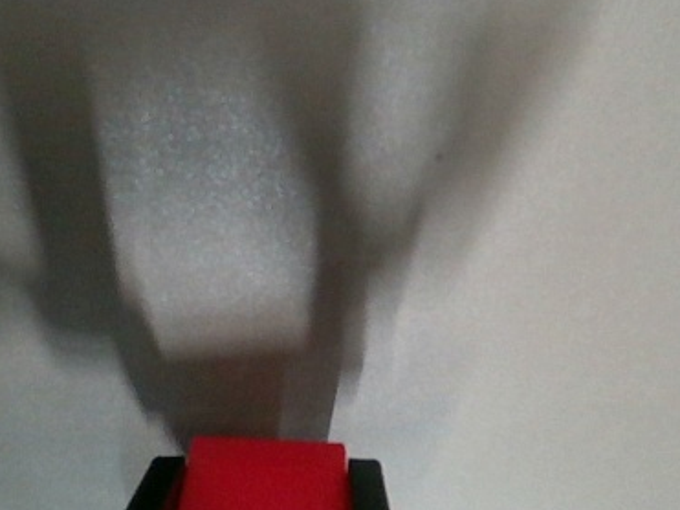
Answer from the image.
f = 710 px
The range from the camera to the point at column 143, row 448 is seventeen centimetres.
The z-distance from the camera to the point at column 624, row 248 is fifteen centimetres.
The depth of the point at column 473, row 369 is seventeen centimetres.
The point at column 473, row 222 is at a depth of fourteen centimetres.
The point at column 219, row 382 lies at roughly sixteen centimetres from the camera.
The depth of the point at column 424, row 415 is eighteen centimetres.
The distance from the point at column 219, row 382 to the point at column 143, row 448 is three centimetres.
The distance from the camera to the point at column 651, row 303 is sixteen centimetres.
